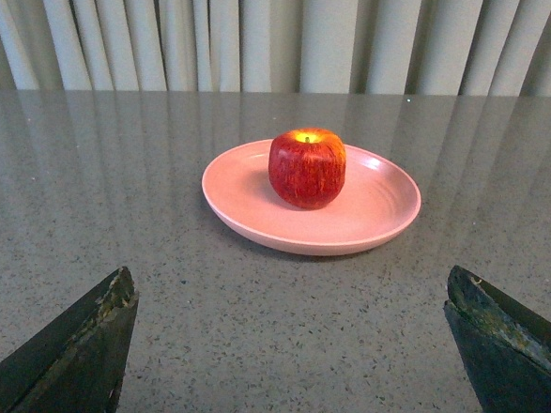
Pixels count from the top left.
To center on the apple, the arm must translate right.
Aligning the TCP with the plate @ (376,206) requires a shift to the right.
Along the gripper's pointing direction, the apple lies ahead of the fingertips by 8.1 in.
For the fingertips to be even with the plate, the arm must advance 8.6 in.
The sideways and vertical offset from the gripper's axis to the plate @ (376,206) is 4.3 in right and 4.5 in down.
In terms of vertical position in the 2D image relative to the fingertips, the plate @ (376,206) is further up.
